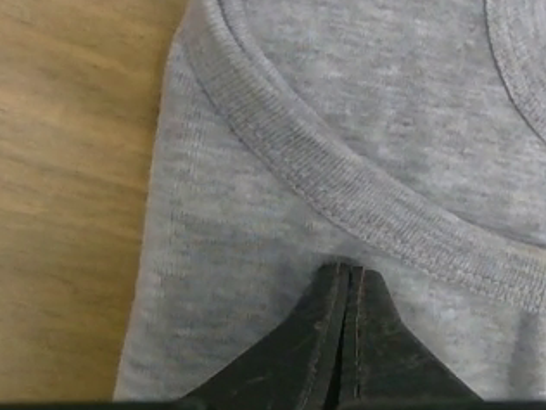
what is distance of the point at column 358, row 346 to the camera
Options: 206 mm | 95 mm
95 mm
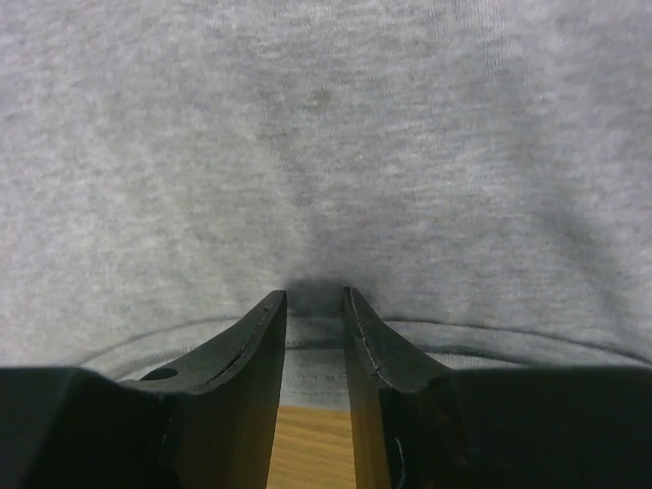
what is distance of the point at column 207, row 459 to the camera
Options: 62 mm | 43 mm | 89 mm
62 mm
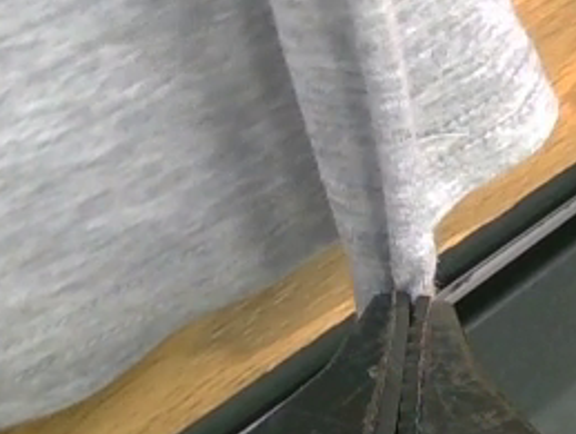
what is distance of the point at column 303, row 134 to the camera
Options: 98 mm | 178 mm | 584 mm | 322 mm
178 mm
